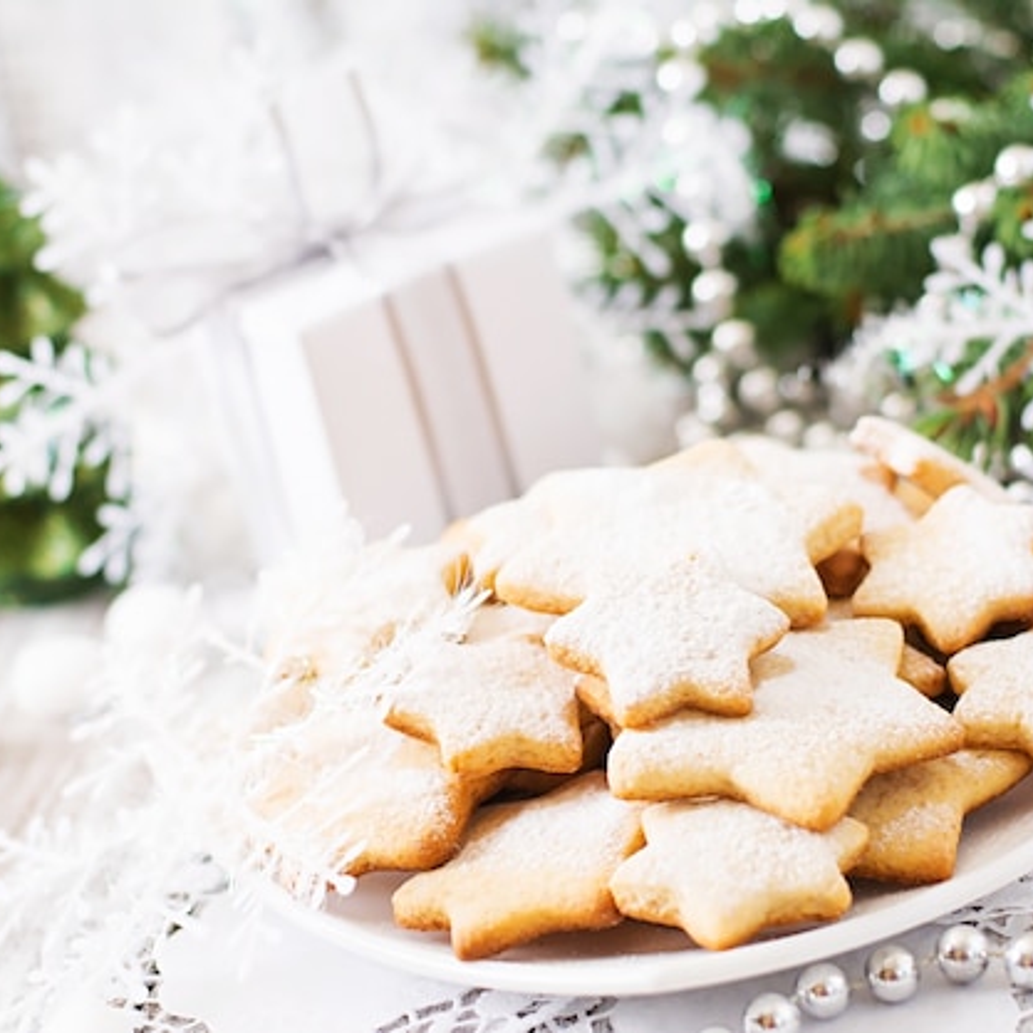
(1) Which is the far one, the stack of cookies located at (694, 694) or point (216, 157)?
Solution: point (216, 157)
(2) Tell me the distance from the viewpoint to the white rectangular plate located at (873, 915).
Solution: 22.2 inches
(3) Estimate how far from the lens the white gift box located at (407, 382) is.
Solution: 29.7 inches
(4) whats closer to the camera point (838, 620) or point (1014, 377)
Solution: point (838, 620)
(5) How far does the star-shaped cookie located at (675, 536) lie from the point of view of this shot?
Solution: 24.8 inches
